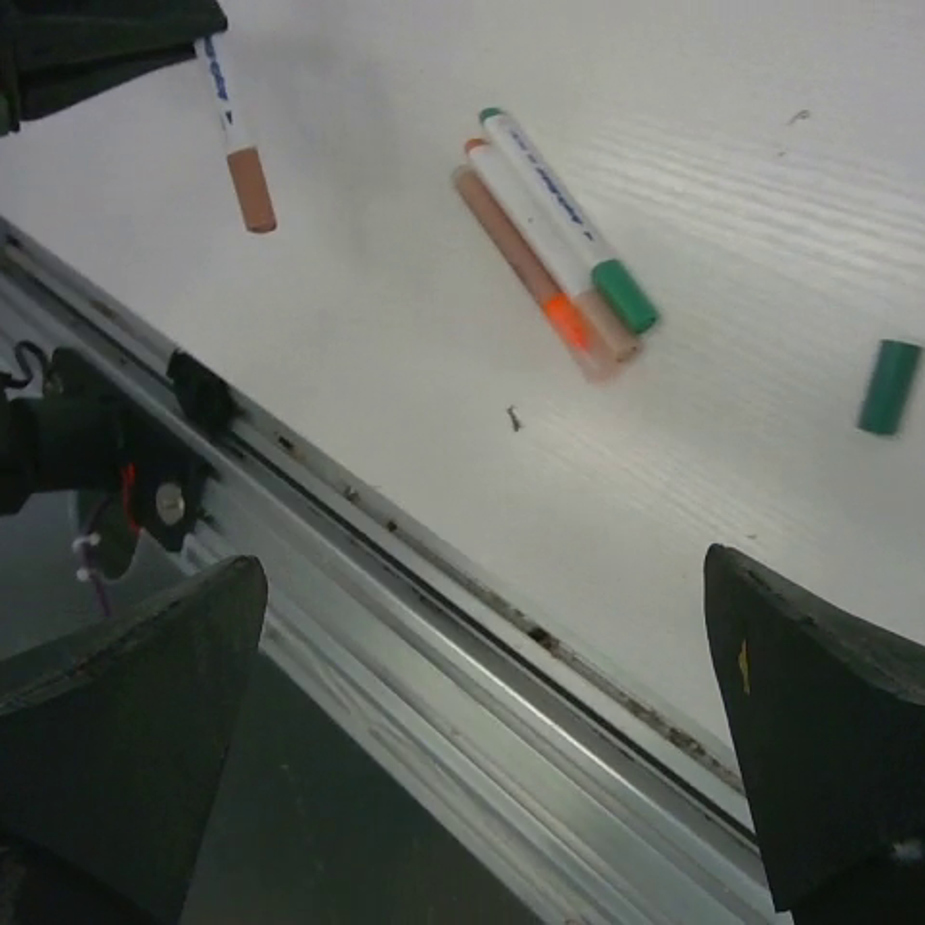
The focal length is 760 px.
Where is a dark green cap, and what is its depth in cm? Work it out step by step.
Position in the image: (897, 365)
Edges: (877, 432), (903, 341)
Size in pixels = sqrt((903 - 877)^2 + (432 - 341)^2) = 95 px
True size: about 3.0 cm
Depth = focal length * true size / size in pixels = 760 * 3.0 / 95 = 24.0 cm
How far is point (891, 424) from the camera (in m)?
0.24
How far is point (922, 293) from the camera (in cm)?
24.1
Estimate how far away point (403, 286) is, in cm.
37.1
